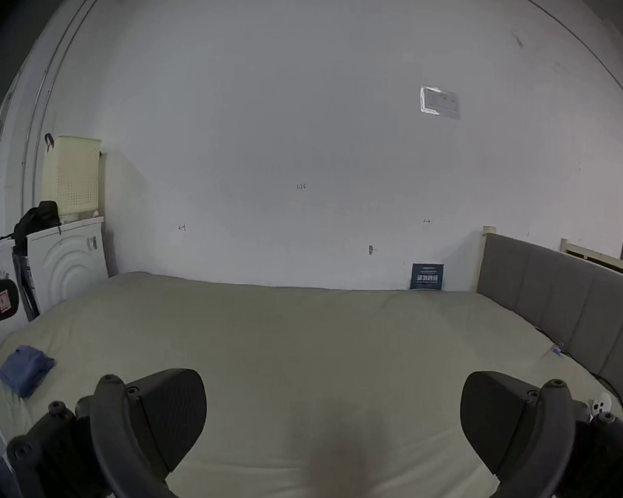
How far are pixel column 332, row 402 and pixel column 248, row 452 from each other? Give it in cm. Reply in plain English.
Looks like 19.4 cm.
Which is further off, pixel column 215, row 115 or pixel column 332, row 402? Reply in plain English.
Looks like pixel column 215, row 115.
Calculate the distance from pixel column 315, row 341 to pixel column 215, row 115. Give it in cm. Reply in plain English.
They're about 111.9 cm apart.
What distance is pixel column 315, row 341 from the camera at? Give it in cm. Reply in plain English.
61.4 cm.
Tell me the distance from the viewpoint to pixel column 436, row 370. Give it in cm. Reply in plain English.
Looks like 45.2 cm.
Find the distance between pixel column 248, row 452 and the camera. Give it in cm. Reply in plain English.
I'd estimate 27.1 cm.
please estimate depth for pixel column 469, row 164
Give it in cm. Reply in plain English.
The depth is 93.3 cm.
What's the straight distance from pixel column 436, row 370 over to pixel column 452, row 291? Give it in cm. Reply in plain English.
It's about 65.5 cm.
